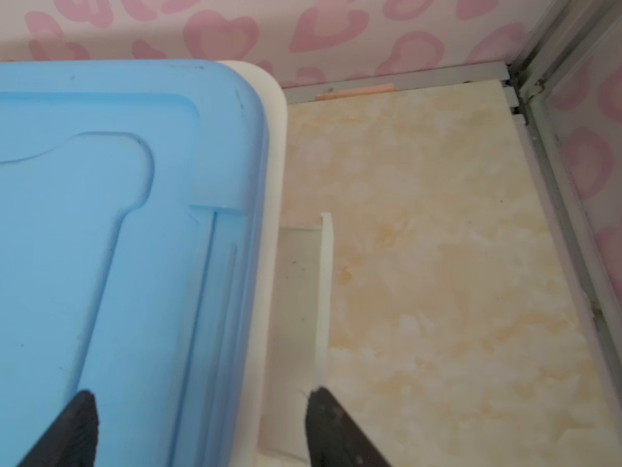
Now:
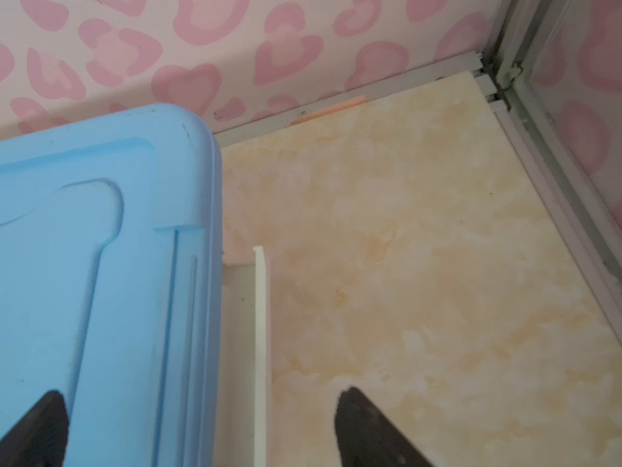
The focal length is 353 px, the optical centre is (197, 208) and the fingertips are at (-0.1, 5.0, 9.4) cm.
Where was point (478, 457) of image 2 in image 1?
[452, 433]
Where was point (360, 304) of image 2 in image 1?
[364, 285]
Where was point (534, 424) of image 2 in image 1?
[505, 410]
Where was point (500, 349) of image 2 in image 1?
[487, 342]
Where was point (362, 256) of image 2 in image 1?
[372, 240]
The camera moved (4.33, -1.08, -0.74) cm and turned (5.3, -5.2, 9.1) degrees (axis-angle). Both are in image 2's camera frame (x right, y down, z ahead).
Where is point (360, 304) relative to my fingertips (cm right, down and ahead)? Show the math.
In image 1: (364, 285)
Lens distortion: small
Without the rotation = (364, 285) rotated by (-5.3, 5.2, -9.1) degrees = (423, 292)
Parallax in x = 423 - 360 = 63 px
Pixels from centre = 423 - 197 = 226 px
Depth = (focal length × move right - pixels from centre × move ahead) / parallax = (353 × 4.33 - 226 × (-0.74)) / 63 = (1528.49 - (-167.24)) / 63 = 1695.73 / 63 = 26.9 cm
Right of the camera ≈ 12.5 cm
Down from the camera ≈ 6.9 cm
Offset = (right, down, depth) - fingertips = (12.5, 6.9, 26.9) - (-0.1, 5.0, 9.4) = (12.6, 1.9, 17.5) cm
Would the fingertips close on that exact spot? no
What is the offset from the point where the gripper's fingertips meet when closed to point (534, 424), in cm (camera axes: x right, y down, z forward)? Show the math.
In image 1: (505, 410)
Lens distortion: small
Without the rotation = (505, 410) rotated by (-5.3, 5.2, -9.1) degrees = (624, 415)
Parallax in x = 624 - 534 = 90 px
Pixels from centre = 624 - 197 = 427 px
Depth = (focal length × move right - pixels from centre × move ahead) / parallax = (353 × 4.33 - 427 × (-0.74)) / 90 = (1528.49 - (-315.98)) / 90 = 1844.47 / 90 = 20.5 cm
Right of the camera ≈ 19.7 cm
Down from the camera ≈ 11.7 cm
Offset = (right, down, depth) - fingertips = (19.7, 11.7, 20.5) - (-0.1, 5.0, 9.4) = (19.8, 6.7, 11.1) cm
Would the fingertips close on that exact spot? no
